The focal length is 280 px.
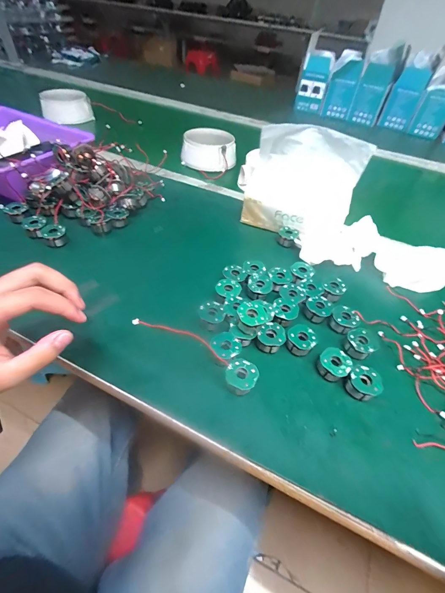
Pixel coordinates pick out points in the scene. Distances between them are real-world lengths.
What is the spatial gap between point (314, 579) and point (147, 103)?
5.124 feet

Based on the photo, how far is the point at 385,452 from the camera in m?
0.259

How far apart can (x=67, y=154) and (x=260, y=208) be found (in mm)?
309

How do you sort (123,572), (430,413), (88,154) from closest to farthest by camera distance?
(430,413), (123,572), (88,154)

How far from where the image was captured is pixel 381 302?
15.15 inches

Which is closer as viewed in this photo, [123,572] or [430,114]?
[123,572]

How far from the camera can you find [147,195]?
1.632 feet

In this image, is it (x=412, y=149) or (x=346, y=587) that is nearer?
(x=346, y=587)

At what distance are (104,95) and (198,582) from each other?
52.00 inches

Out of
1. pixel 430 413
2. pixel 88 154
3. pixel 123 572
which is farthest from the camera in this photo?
pixel 88 154

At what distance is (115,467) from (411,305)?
497 millimetres

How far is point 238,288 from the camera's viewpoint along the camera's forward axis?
35.8 centimetres

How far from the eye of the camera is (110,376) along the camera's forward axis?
0.939ft

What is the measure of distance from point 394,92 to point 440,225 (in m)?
0.467

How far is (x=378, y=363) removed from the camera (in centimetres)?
31.9

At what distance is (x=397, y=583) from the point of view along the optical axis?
0.726m

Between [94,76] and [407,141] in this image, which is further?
[94,76]

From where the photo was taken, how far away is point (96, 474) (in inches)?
16.47

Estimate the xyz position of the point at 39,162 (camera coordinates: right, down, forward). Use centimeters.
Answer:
(-28.6, -20.9, 44.1)

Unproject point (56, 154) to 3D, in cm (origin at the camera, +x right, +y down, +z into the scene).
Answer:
(-25.6, -22.0, 43.8)

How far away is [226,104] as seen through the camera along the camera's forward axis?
140.6 cm

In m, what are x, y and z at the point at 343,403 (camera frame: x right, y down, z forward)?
(0.123, 0.109, 0.289)

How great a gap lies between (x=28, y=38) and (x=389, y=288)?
72.74 inches
